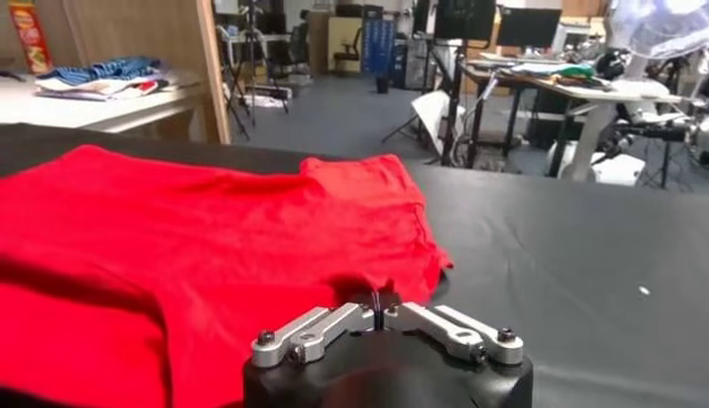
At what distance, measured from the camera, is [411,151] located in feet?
10.450

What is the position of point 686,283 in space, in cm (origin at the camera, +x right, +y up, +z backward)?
(28.4, -6.3, -31.1)

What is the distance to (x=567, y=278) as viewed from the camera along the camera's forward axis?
0.313 metres

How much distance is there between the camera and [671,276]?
32.0cm

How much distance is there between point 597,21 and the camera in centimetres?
525.9

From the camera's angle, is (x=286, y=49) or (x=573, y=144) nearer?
(x=573, y=144)

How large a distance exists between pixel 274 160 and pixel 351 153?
2.603 metres

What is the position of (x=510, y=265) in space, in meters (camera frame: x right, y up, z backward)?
(0.138, -0.050, -0.328)

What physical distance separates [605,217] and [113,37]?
164.0 centimetres

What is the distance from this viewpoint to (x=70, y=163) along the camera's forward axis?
1.557 ft

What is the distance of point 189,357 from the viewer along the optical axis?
20.9 centimetres

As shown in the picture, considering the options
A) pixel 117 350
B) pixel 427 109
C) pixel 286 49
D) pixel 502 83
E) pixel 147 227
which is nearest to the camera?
pixel 117 350

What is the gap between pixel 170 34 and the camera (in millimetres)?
1349

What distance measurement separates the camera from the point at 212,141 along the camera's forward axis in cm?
119.7

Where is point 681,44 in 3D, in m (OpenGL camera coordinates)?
(1.021, 0.519, -1.138)

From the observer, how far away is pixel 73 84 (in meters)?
0.902

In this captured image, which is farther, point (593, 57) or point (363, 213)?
point (593, 57)

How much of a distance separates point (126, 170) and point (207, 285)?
28.7cm

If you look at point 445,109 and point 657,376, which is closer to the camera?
point 657,376

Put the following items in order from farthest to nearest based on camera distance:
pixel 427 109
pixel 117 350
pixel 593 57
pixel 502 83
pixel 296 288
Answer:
pixel 427 109, pixel 593 57, pixel 502 83, pixel 296 288, pixel 117 350

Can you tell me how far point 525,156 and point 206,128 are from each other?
8.932 ft

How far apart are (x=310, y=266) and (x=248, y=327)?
0.258 ft

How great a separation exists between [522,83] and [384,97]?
3763 millimetres
